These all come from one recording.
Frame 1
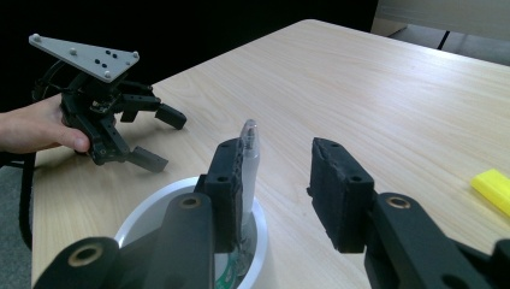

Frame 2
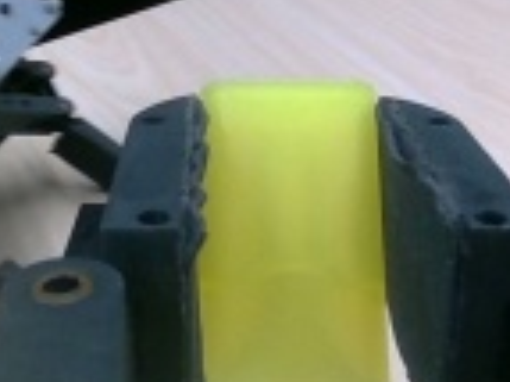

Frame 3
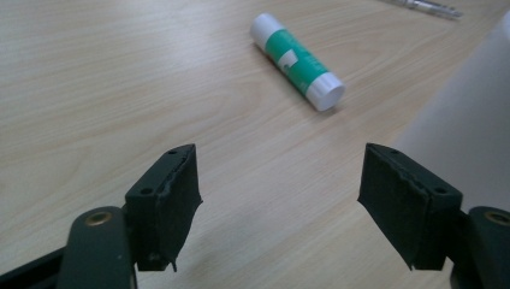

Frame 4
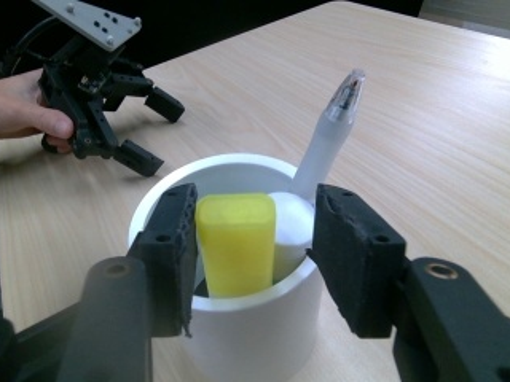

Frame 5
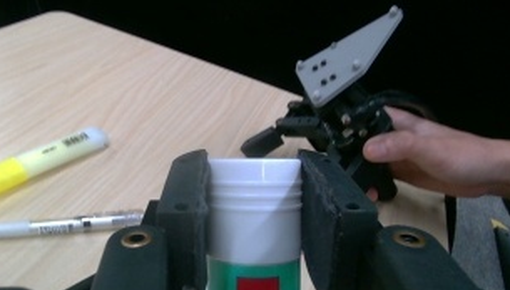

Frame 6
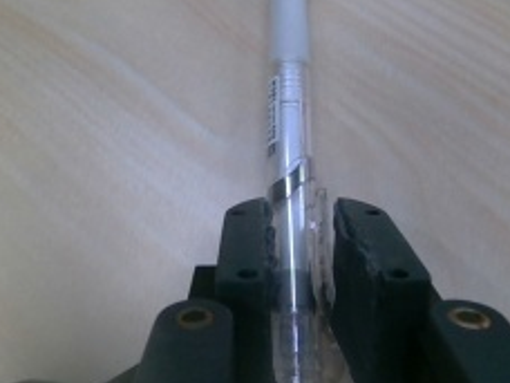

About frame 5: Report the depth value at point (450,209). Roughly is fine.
Approx. 404 mm

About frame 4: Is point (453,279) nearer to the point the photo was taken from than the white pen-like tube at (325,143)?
Yep

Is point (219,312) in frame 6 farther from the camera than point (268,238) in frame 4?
Nope

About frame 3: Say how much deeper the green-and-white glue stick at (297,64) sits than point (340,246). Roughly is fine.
Approx. 50 mm

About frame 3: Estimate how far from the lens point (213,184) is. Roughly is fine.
Approx. 155 mm

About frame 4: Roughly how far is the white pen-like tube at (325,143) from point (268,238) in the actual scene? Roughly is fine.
Approx. 47 mm

